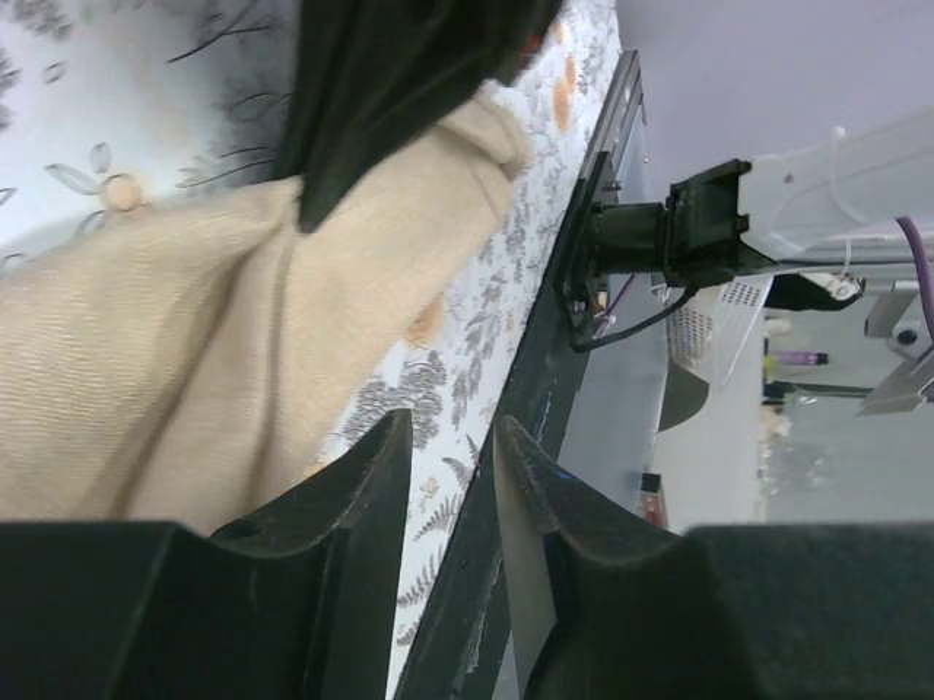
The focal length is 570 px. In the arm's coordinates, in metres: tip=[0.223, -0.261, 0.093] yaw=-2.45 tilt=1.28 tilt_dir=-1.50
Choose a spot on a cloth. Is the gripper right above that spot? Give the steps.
Cloth: at (186, 349)
Where the gripper would land: (309, 416)
Error right in the image ≈ -0.030 m
Error up in the image ≈ 0.020 m
Image right, in the arm's axes = (cos(yaw), sin(yaw)) = (cos(-2.45), sin(-2.45)) = (-0.770, -0.638)
Image up, in the arm's axes = (-sin(yaw), cos(yaw)) = (0.638, -0.770)
Move = error right × image right + error up × image up = -0.030 × (-0.770, -0.638) + 0.020 × (0.638, -0.770) = (0.036, 0.004) m
Goal = tip + move = (0.223, -0.261) + (0.036, 0.004) = (0.259, -0.257) m
Length of the move = √(0.036² + 0.004²) = 0.036 m
Lined up (within 0.02 m)? 0.036 ≥ 0.02, so no
